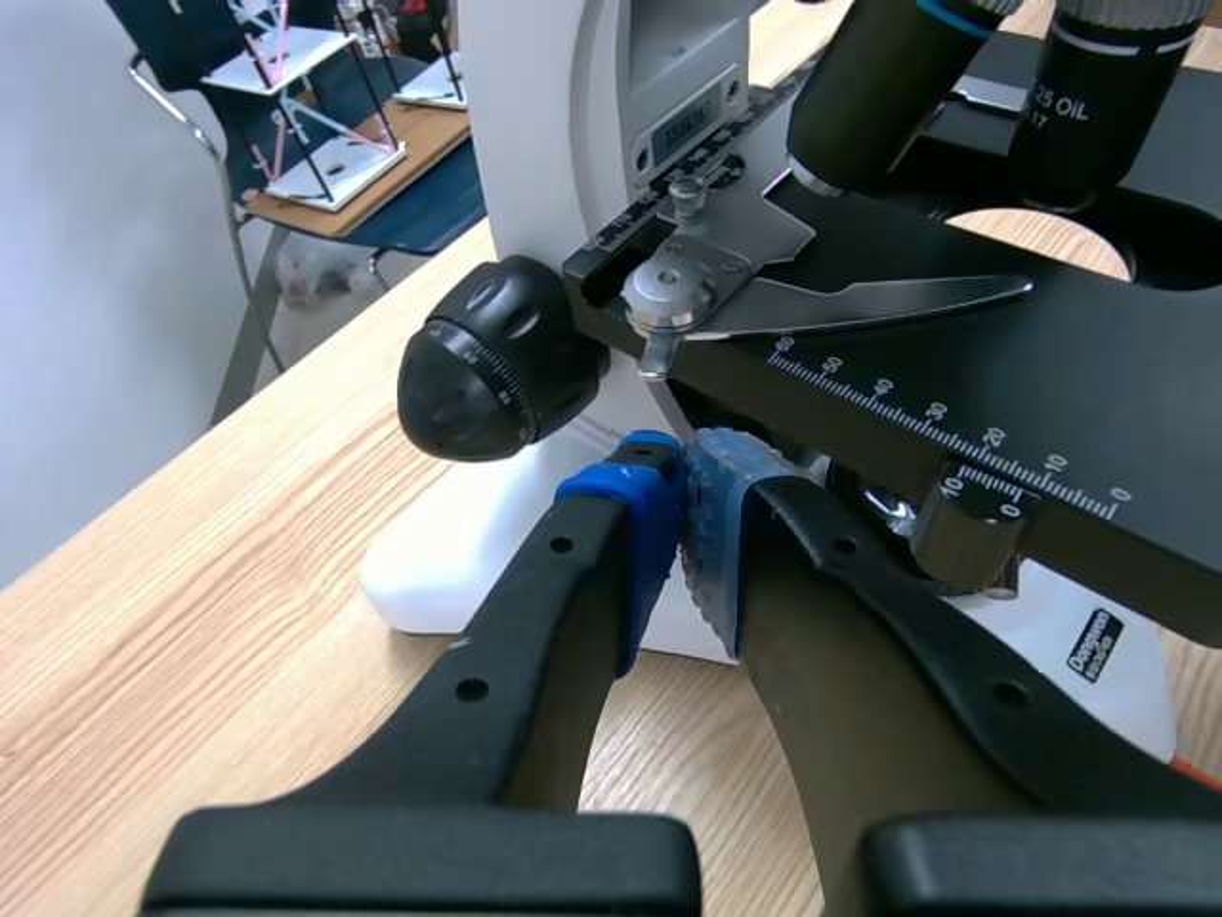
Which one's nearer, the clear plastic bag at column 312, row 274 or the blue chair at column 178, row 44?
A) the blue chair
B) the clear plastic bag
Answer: A
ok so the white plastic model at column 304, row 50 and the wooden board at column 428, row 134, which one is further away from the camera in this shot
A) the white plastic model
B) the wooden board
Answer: B
